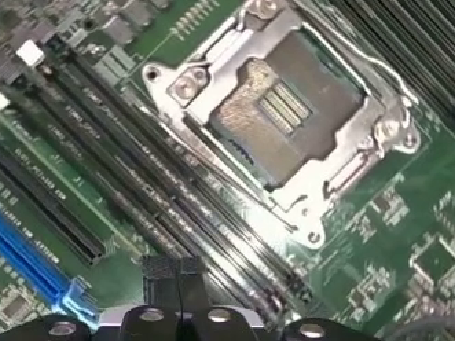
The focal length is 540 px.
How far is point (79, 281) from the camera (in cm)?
22.3
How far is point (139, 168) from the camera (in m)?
0.218
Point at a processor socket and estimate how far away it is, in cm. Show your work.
Location: (279, 102)
Edges: (211, 34), (361, 176)
Size in the image = √((361 - 211)² + (176 - 34)²) = 207 px
Actual size ≈ 8.4 cm
Distance = focal length · actual size / size in the image = 540 · 8.4 / 207 = 21.9 cm
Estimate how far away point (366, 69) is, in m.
0.223
